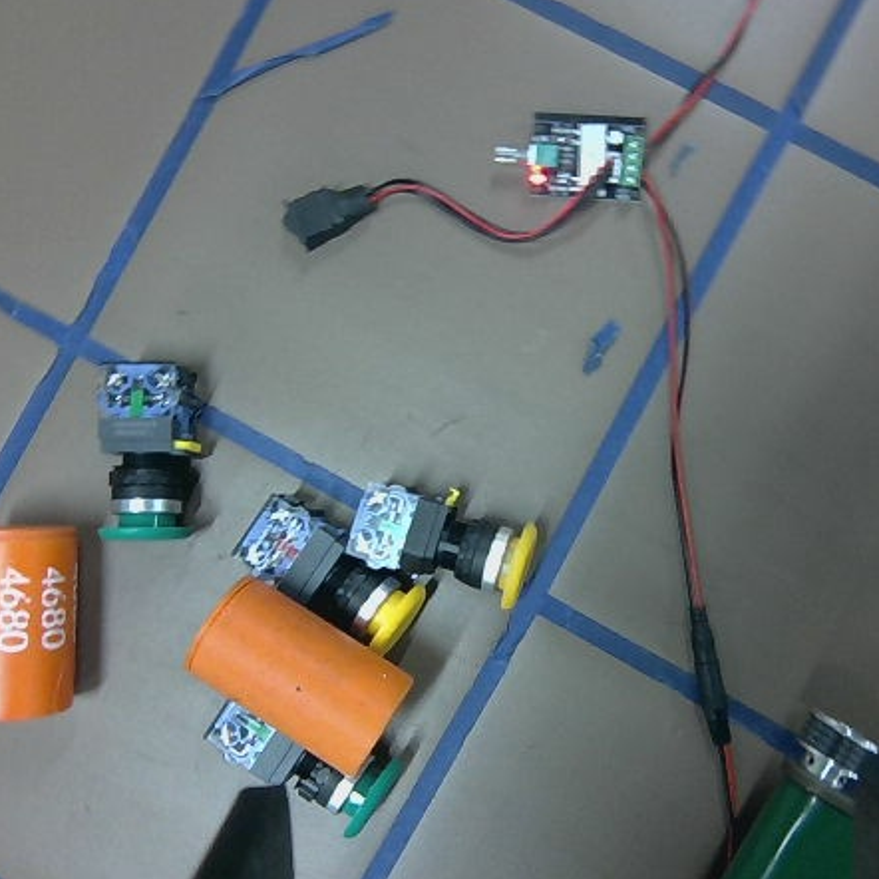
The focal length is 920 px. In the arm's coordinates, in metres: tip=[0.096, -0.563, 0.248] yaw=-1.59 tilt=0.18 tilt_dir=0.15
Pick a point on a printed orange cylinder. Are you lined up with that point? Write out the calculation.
Printed orange cylinder: at (16, 571)
Spot straight below the gripper: (545, 635)
Error right in the image ≈ -0.219 m
Error up in the image ≈ 0.035 m
Image right, in the arm's axes = (cos(yaw), sin(yaw)) = (cos(-1.59), sin(-1.59)) = (-0.019, -1.000)
Image up, in the arm's axes = (-sin(yaw), cos(yaw)) = (1.000, -0.019)
Move = error right · image right + error up · image up = -0.219 · (-0.019, -1.000) + 0.035 · (1.000, -0.019) = (0.039, 0.218) m
New position = tip + move = (0.096, -0.563) + (0.039, 0.218) = (0.135, -0.345) m
Length of the move = √(0.039² + 0.218²) = 0.221 m
Lined up (within 0.02 m)? 0.221 ≥ 0.02, so no
